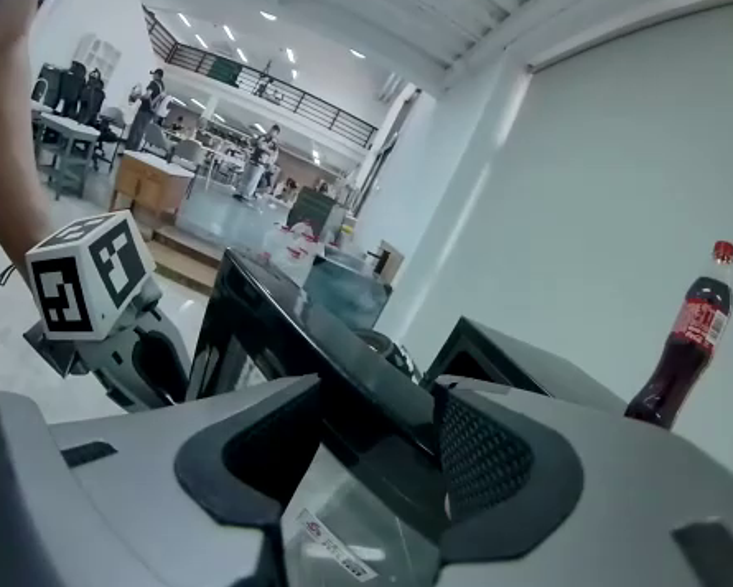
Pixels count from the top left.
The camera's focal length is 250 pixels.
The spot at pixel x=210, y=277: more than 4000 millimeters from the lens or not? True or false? false
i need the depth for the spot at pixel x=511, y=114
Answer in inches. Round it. 46
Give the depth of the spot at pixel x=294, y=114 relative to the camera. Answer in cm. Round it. 442
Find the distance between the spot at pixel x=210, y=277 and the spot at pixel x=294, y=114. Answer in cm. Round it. 462
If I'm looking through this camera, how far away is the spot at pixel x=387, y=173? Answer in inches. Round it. 113
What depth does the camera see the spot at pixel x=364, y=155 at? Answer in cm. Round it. 562
